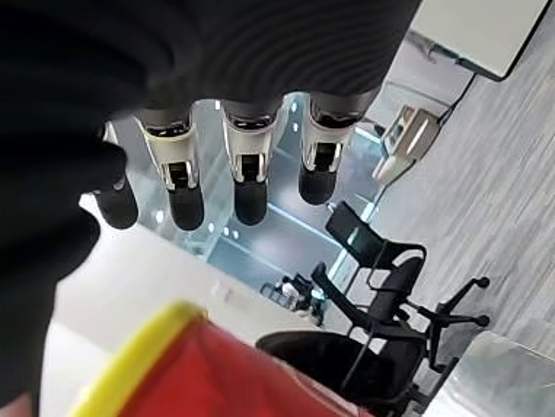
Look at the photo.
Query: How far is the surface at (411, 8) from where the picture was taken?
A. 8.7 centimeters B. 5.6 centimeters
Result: A. 8.7 centimeters
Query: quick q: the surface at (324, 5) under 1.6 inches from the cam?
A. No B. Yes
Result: A. No
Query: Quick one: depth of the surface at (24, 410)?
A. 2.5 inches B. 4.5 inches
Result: A. 2.5 inches
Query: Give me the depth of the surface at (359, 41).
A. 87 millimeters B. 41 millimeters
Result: A. 87 millimeters
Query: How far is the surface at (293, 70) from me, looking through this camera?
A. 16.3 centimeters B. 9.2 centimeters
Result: B. 9.2 centimeters
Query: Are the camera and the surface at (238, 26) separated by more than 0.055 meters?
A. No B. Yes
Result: B. Yes
